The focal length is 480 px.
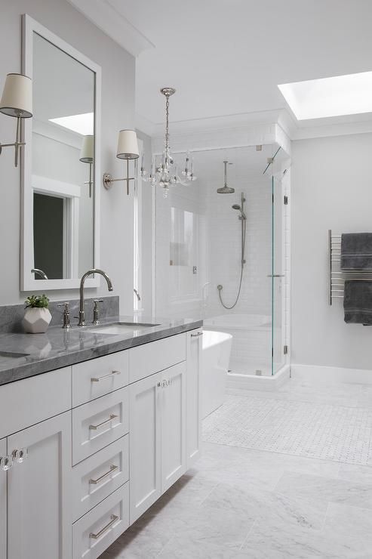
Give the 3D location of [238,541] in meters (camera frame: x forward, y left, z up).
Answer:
(2.04, -0.22, -1.10)

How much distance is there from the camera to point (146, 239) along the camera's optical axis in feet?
15.8

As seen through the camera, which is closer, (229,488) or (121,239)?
(229,488)

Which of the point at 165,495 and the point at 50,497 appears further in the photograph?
the point at 165,495

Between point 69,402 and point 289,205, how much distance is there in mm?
3936

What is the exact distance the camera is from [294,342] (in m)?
5.05

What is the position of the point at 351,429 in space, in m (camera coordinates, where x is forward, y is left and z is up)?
(3.48, -1.19, -1.08)

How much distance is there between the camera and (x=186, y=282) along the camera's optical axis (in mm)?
4934

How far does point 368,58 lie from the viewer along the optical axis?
335 cm

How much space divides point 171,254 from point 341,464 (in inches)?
106

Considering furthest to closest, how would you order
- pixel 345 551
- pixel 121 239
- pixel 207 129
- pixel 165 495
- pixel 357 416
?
pixel 207 129 > pixel 357 416 > pixel 121 239 > pixel 165 495 > pixel 345 551

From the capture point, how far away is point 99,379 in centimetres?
172

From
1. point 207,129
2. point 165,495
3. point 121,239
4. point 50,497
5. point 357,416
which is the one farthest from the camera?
point 207,129

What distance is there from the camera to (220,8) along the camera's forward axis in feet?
8.77

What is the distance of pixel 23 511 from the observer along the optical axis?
1.36 m

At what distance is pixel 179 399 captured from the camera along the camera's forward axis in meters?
2.44

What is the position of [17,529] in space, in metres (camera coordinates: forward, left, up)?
(1.34, 0.47, -0.69)

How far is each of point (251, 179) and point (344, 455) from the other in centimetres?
273

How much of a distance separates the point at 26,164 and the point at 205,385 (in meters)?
2.23

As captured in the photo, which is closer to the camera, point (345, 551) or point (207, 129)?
point (345, 551)

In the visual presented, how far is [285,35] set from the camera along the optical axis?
2.98 metres

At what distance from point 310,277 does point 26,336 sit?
3574 mm

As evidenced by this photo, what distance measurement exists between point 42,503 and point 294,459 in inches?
74.1
